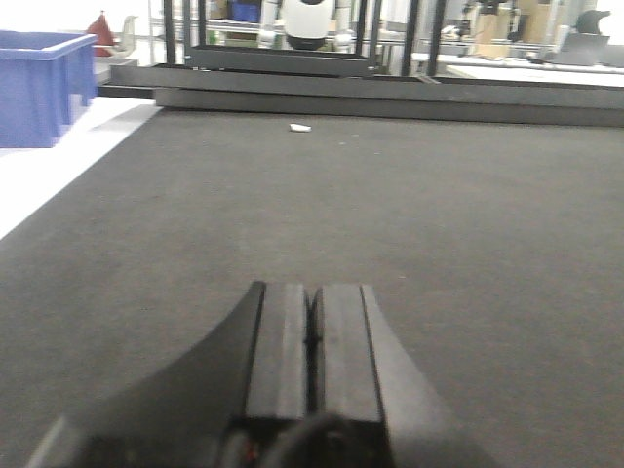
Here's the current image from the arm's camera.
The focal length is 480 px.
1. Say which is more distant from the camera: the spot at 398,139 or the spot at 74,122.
It would be the spot at 74,122.
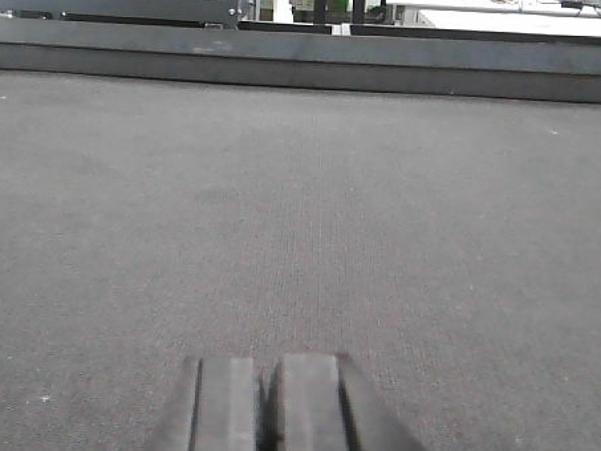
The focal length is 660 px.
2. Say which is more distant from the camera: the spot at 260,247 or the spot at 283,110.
It would be the spot at 283,110.
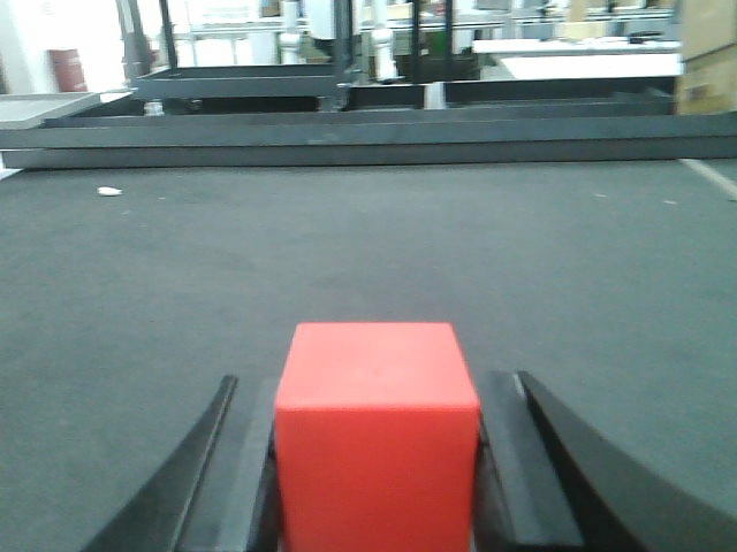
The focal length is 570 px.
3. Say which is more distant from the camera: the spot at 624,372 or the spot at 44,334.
It would be the spot at 44,334.
